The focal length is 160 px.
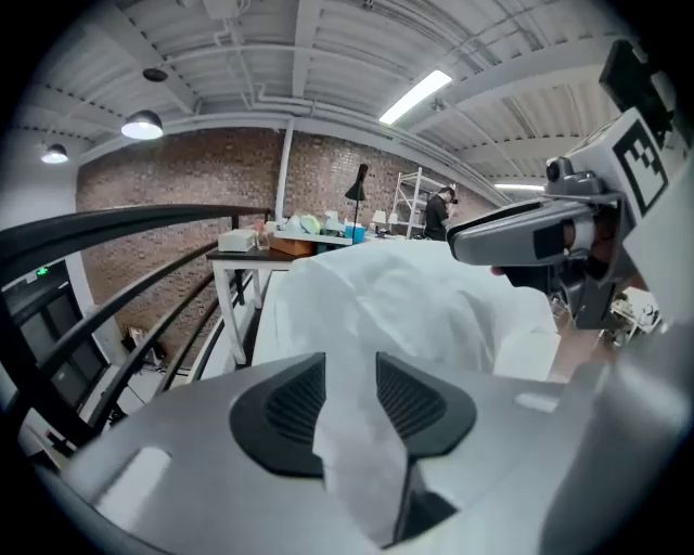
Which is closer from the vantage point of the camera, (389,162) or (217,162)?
(217,162)

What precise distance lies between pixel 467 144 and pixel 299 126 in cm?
329.2

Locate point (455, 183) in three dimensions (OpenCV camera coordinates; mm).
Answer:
(2583, -2234, 3379)

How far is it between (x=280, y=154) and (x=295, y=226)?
2.476 m

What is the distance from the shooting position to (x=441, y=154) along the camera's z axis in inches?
103.70

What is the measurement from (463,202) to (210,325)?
5.696 m

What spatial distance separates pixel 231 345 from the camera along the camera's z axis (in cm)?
83.3

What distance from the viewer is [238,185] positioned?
2.191m

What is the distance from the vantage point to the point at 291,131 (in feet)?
6.683

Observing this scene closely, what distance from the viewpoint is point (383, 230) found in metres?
2.939

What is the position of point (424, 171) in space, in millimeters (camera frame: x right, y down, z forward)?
(1583, -2220, 3074)

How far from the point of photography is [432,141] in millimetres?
2764

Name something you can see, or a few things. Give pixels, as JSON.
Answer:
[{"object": "white pillowcase", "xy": [418, 305]}, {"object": "black railing", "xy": [118, 230]}]

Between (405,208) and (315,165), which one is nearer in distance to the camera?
(315,165)

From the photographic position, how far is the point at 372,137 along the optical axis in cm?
250.4

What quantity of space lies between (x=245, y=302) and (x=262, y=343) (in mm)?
1451

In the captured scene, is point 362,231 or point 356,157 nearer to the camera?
point 362,231

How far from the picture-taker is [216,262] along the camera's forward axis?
644 millimetres
